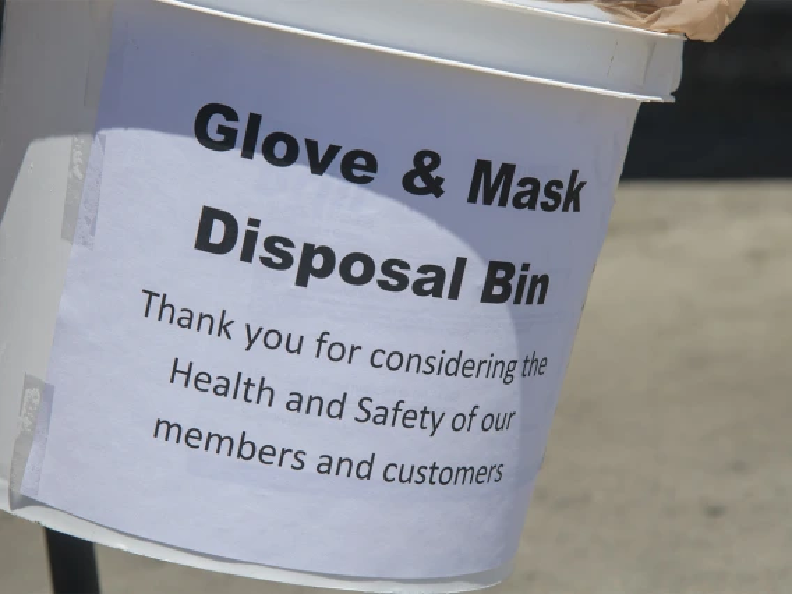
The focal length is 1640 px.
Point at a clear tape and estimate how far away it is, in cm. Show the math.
Position in the image: (29, 439)
Endpoints: (20, 506), (39, 379)
Apparent size = √((39 - 20)² + (506 - 379)²) = 128 px
Real size ≈ 5.4 cm
Depth = focal length × real size / apparent size = 1640 × 5.4 / 128 = 69.2 cm
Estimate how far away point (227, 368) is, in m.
0.668
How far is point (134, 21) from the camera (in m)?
0.653
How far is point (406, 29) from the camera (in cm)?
64.1
